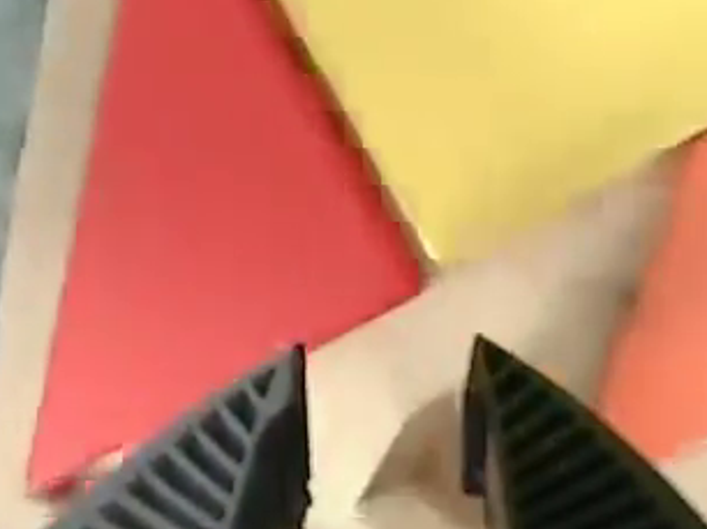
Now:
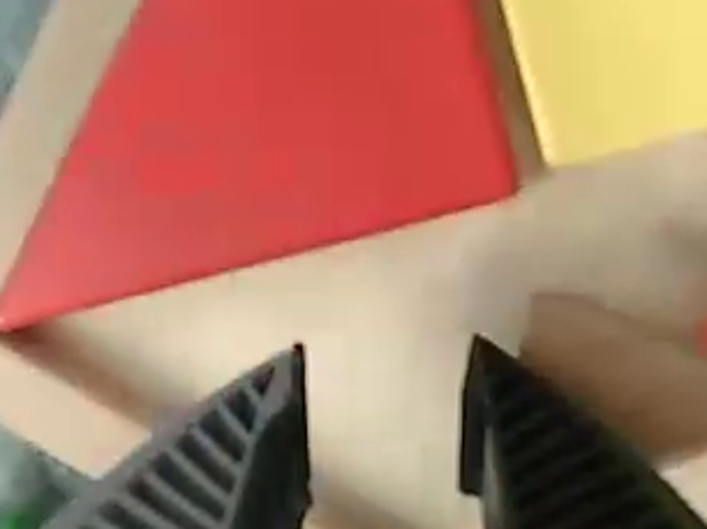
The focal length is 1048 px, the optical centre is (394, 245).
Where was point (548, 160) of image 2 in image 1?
[433, 257]
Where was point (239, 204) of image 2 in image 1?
[197, 352]
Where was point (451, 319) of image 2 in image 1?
[399, 408]
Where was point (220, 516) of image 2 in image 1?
on the gripper
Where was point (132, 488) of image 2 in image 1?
on the gripper
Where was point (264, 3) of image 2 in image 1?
[174, 185]
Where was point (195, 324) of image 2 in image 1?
hidden
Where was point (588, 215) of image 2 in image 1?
[487, 297]
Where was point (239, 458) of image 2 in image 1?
on the gripper
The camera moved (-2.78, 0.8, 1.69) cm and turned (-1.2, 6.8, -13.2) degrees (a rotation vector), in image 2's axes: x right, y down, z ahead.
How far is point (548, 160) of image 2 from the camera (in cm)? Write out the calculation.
Match in image 1: (433, 257)
Lens distortion: small
Corrected for the turn = (433, 257) rotated by (1.2, -6.8, 13.2) degrees = (308, 230)
Shift in x = 308 - 548 = -240 px
Pixels from centre = 308 - 394 = -86 px
Depth = (focal length · move right - pixels from centre · move ahead) / shift = (1048 · (-2.78) - (-86) · 1.69) / (-240) = (-2913.44 - (-145.34)) / (-240) = -2768.1 / (-240) = 11.5 cm
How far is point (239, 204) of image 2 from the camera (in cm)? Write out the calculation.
Match in image 1: (197, 352)
Lens distortion: small
Corrected for the turn = (197, 352) rotated by (1.2, -6.8, 13.2) degrees = (49, 269)
Shift in x = 49 - 239 = -190 px
Pixels from centre = 49 - 394 = -345 px
Depth = (focal length · move right - pixels from centre · move ahead) / shift = (1048 · (-2.78) - (-345) · 1.69) / (-190) = (-2913.44 - (-583.05)) / (-190) = -2330.39 / (-190) = 12.3 cm
